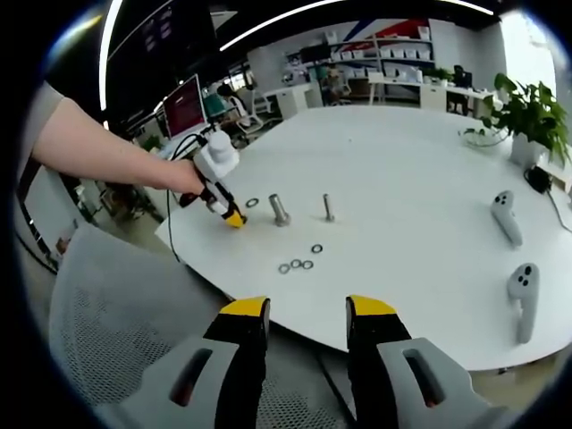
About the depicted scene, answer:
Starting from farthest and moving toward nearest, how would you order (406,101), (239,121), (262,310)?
(406,101), (239,121), (262,310)

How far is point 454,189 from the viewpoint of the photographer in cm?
32.8

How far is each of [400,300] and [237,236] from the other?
33.4 centimetres

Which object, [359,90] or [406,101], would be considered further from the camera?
[359,90]

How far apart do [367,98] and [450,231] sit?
5223 mm

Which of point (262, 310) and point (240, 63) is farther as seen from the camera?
point (240, 63)

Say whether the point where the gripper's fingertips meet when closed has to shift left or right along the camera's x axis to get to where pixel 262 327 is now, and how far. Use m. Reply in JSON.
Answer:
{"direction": "left", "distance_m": 0.030}

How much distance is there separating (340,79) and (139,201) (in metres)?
5.49

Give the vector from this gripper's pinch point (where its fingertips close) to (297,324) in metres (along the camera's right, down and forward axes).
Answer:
(-0.015, 0.095, 0.102)

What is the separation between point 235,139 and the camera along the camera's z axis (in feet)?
8.56

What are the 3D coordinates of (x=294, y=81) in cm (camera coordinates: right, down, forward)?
(-14.6, -365.7, 426.4)

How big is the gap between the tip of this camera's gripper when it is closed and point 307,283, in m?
0.16

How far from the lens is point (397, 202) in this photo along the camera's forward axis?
0.35 meters

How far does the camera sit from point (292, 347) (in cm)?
20.6

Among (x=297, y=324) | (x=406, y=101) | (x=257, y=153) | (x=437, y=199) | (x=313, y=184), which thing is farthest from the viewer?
(x=406, y=101)

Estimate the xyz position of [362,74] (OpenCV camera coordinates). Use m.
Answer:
(1.713, -3.856, 3.937)

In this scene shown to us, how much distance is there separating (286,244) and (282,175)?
253 millimetres

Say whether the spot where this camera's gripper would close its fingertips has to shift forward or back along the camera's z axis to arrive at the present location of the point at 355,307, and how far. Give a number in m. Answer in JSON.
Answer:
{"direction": "back", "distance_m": 0.036}

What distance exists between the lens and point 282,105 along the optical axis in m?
3.32

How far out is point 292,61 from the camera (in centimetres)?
387.3

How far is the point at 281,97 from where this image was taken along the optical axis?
323.2cm

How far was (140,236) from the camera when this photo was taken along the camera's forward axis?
6.818ft

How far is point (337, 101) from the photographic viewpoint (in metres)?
4.16

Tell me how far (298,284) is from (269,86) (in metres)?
5.95

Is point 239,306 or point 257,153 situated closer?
point 239,306

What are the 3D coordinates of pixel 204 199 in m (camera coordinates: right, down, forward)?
(-0.176, -0.029, 0.317)

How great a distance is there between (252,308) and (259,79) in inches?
246.10
